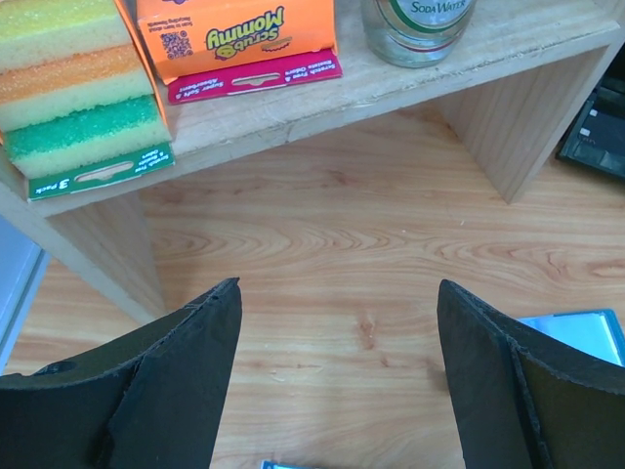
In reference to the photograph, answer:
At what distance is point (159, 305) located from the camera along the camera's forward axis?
395 millimetres

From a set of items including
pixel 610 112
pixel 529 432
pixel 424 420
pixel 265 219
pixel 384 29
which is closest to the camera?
pixel 529 432

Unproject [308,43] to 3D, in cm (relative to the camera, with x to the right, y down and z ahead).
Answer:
(-0.2, -11.0, 24.5)

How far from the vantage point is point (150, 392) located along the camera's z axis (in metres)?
0.080

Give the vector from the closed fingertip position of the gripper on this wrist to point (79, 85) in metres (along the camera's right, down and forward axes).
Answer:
(-0.115, -0.087, 0.050)

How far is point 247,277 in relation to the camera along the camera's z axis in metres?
0.423

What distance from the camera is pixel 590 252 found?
1.364ft

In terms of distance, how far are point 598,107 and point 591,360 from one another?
0.555 metres

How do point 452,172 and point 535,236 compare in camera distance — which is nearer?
point 535,236

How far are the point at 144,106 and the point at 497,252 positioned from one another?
1.160ft

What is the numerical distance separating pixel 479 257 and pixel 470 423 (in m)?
0.340

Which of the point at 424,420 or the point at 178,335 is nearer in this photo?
the point at 178,335

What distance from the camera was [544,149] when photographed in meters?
0.372

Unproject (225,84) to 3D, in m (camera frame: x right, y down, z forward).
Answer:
(-0.049, -0.084, 0.242)

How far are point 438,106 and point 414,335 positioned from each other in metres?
0.296

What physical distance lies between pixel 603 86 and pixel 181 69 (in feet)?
1.777

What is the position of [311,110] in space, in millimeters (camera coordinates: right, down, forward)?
(0, -69, 236)

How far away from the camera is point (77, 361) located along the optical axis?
0.262ft

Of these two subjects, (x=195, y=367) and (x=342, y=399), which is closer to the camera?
(x=195, y=367)

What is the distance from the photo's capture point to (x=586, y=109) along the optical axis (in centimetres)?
47.3

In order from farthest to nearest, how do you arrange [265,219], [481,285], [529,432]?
[265,219] → [481,285] → [529,432]

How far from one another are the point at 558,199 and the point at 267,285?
0.331m

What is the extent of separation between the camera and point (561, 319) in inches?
14.61

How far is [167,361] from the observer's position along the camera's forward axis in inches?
3.42

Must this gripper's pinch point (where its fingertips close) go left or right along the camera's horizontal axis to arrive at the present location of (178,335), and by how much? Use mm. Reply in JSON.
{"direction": "left", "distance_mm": 39}

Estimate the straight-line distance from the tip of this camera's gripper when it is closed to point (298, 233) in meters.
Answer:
0.298

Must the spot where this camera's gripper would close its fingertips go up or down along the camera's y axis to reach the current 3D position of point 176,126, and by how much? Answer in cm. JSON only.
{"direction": "up", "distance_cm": 7.7}
